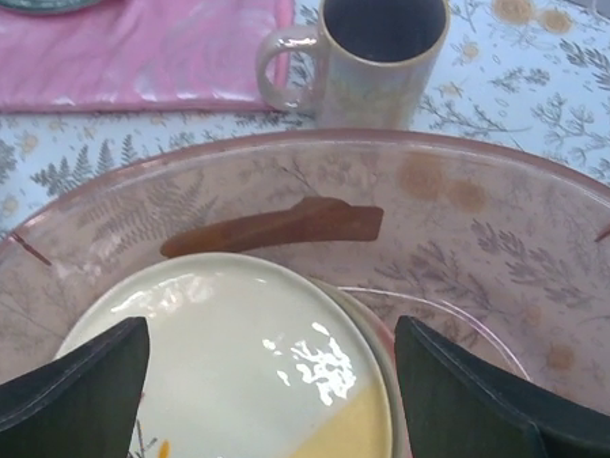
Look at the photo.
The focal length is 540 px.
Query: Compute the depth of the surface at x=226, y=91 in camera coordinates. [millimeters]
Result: I'd say 448 mm.
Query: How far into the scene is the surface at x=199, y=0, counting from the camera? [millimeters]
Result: About 500 mm.
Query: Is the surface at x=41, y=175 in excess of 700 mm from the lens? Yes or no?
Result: no
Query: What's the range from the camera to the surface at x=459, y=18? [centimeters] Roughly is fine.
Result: About 51 cm from the camera.
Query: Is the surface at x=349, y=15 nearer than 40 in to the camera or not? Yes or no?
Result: yes
